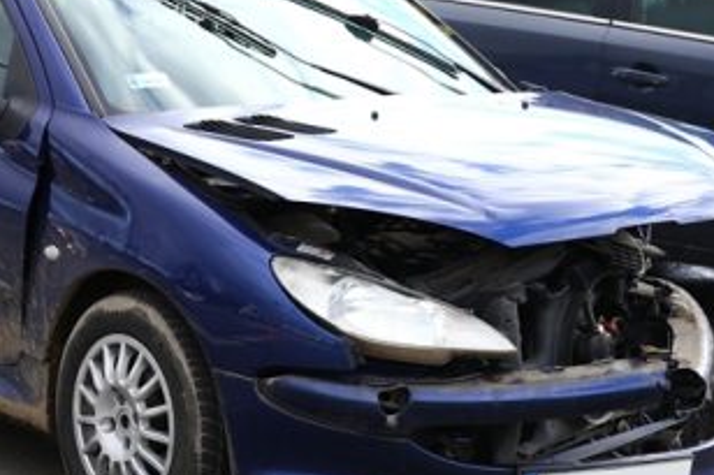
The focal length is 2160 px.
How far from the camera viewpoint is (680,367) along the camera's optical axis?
5.75 meters

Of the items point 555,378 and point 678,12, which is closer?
point 555,378

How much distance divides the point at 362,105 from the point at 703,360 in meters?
1.19

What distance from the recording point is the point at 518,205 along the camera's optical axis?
17.5 ft

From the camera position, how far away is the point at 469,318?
5314mm

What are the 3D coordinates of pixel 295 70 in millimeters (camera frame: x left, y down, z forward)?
(179, -485, 6291)

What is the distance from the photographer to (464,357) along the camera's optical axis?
5309 millimetres

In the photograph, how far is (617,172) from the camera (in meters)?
5.71

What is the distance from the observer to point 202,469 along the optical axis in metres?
5.38

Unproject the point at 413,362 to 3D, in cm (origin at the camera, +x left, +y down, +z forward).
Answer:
(-14, 30, 525)

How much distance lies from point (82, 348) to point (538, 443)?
1.22 m

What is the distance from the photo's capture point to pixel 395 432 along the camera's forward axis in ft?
17.0

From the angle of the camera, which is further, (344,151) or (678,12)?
(678,12)

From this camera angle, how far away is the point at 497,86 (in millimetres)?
6786

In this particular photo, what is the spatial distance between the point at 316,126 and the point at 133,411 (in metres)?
0.93

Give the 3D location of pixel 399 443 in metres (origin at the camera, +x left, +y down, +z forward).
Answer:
(-0.10, 0.50, 5.21)

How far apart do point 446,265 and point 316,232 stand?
34 cm

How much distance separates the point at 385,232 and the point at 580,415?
0.68m

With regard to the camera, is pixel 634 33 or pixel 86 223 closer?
pixel 86 223

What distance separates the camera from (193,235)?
5.39 metres

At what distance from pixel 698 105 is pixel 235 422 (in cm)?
346
